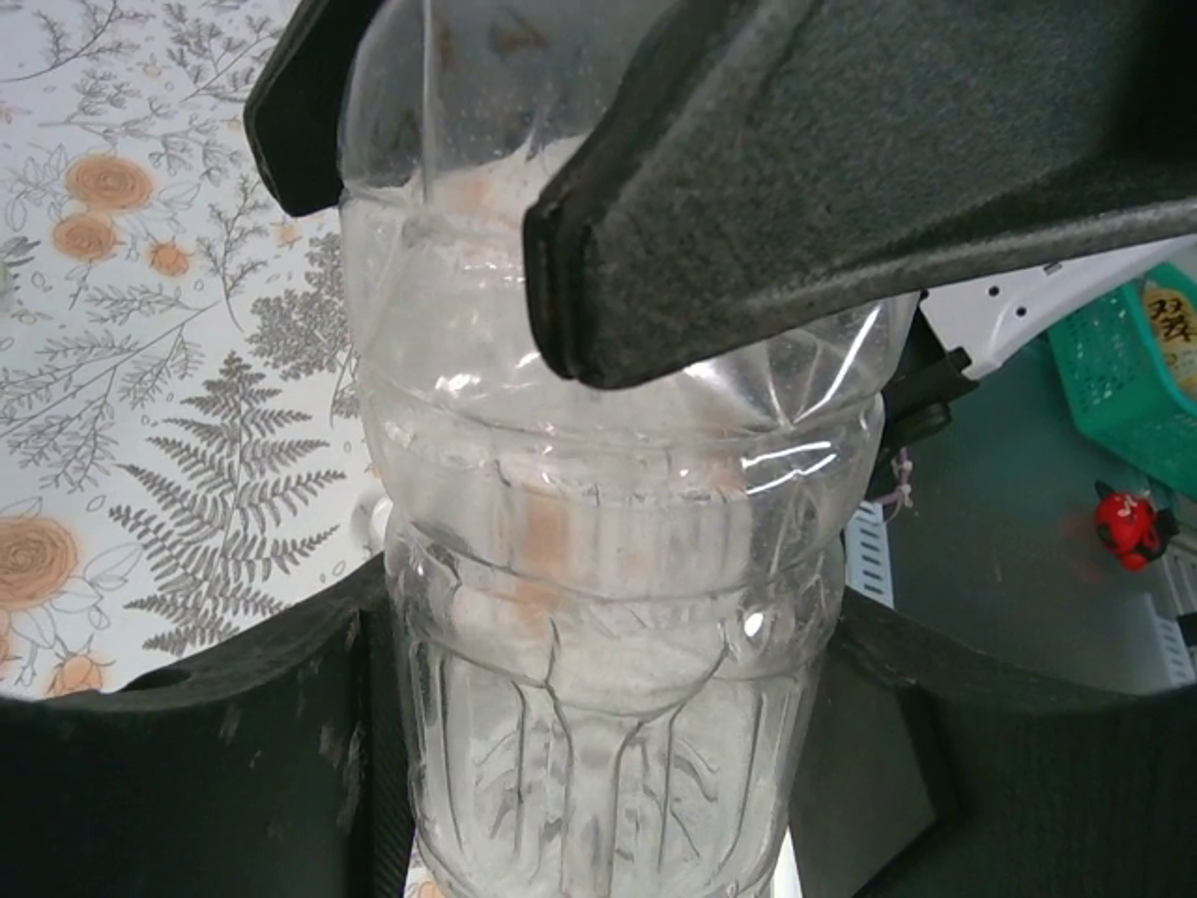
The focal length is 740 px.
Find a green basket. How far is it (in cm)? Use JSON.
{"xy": [1128, 403], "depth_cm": 70.6}
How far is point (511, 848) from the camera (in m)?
0.100
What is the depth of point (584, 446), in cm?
7.9
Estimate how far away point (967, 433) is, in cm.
67.3
